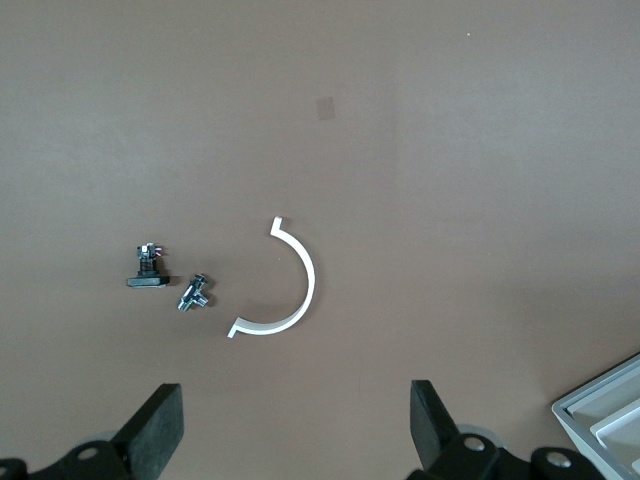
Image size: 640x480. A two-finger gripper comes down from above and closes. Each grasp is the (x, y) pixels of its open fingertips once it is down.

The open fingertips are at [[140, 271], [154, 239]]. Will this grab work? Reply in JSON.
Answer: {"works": false, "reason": "finger_hits_object"}

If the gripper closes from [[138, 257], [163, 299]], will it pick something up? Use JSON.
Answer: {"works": false, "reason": "slips"}

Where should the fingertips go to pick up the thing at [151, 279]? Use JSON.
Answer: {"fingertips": [[145, 238], [149, 288]]}

